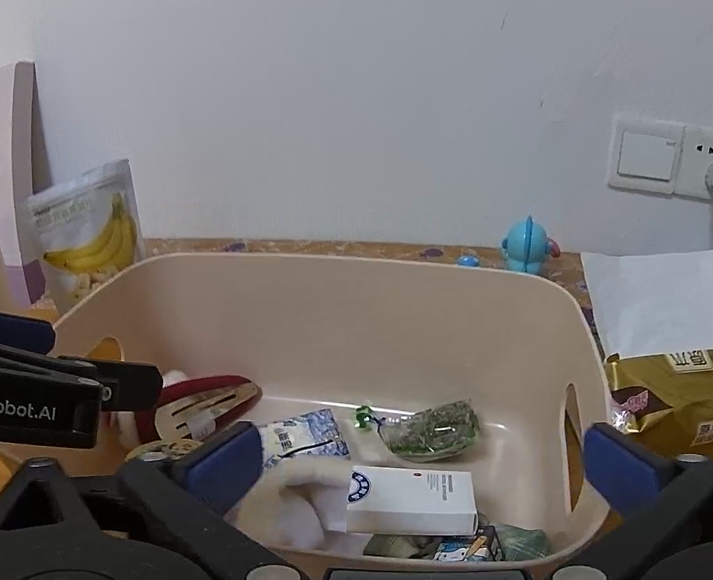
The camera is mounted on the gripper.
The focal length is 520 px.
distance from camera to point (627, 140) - 50 centimeters
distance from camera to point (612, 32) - 46 centimeters
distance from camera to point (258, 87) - 57 centimeters
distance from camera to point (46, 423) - 13 centimeters
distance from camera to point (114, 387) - 17 centimeters
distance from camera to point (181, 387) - 33 centimeters
